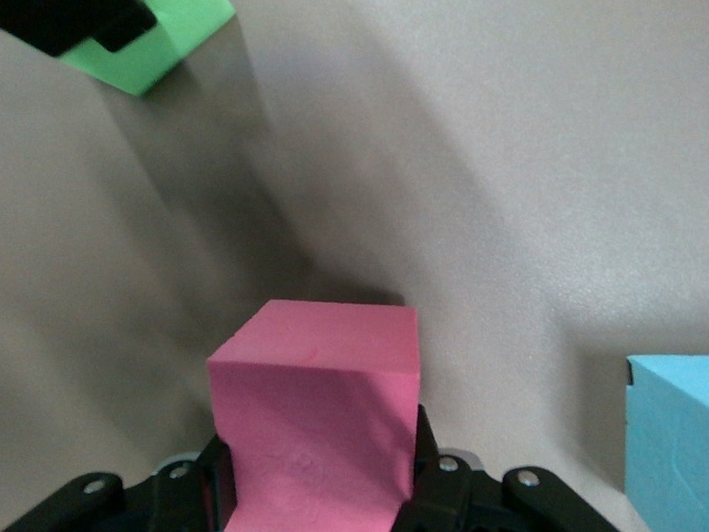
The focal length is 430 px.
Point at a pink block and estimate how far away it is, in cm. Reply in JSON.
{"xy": [316, 379], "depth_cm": 11.1}
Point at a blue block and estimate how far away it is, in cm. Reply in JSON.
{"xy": [668, 392], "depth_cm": 13.9}
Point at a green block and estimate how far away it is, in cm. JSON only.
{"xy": [131, 69], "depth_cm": 17.9}
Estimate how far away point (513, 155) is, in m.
0.169
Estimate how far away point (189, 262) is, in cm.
19.6
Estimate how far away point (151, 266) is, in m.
0.200
